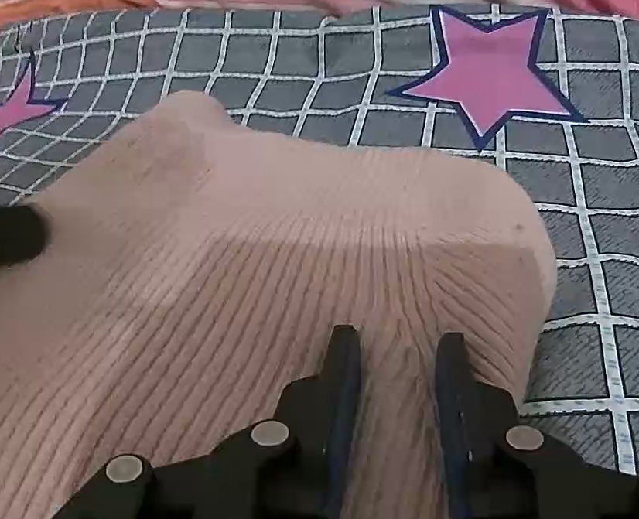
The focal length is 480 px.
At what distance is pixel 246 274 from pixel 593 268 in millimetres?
140

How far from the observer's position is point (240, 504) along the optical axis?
66 mm

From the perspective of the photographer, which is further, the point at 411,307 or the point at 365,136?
the point at 365,136

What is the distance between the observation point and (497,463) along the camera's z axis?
0.074 m

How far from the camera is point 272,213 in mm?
175

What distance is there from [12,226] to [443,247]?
0.150 m

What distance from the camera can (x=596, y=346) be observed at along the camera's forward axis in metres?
0.146

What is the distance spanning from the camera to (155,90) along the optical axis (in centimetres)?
35.4

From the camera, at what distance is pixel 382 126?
0.276 meters

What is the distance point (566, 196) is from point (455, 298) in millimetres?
129

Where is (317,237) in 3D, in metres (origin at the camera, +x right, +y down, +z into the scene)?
(-0.001, -0.007, 0.162)

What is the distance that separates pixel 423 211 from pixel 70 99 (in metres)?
0.376

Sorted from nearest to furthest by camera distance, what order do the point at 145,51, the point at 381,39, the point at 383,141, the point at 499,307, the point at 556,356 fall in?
1. the point at 499,307
2. the point at 556,356
3. the point at 383,141
4. the point at 381,39
5. the point at 145,51

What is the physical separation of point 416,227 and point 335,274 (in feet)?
0.115

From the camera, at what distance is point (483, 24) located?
273 millimetres

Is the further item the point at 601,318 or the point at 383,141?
the point at 383,141

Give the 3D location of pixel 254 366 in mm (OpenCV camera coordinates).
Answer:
(-17, 27, 120)

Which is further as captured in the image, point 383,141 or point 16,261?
point 383,141

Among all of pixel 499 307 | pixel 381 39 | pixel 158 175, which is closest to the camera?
pixel 499 307

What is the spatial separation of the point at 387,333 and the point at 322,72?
25.4cm

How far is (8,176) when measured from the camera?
29.7 cm

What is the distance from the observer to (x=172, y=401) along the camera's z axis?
0.353 ft

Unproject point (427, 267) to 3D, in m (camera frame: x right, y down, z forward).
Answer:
(0.033, 0.002, 0.142)
